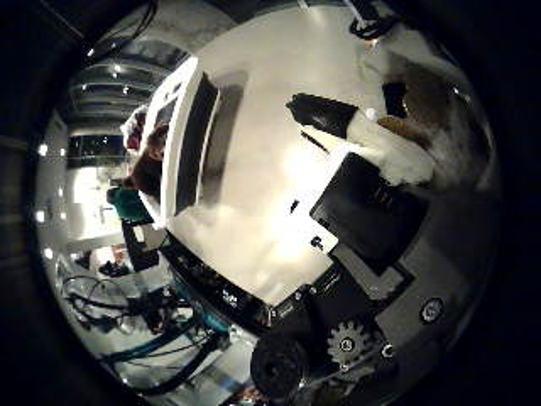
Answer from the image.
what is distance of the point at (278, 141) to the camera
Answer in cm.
21.4 cm.
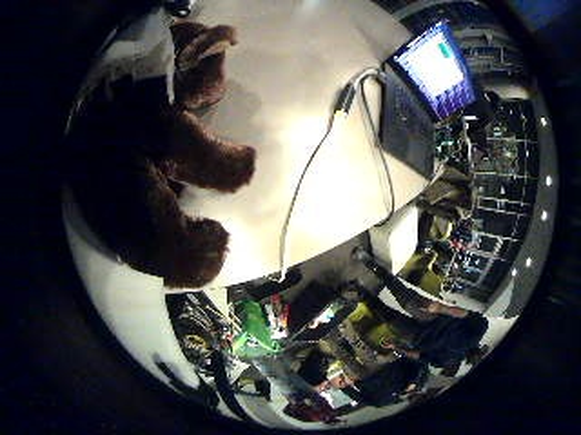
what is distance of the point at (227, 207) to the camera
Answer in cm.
15.4 cm.
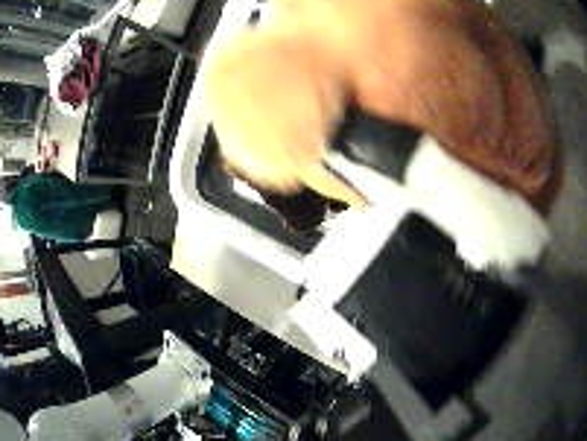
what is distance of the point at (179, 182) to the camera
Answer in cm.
25.6 cm.
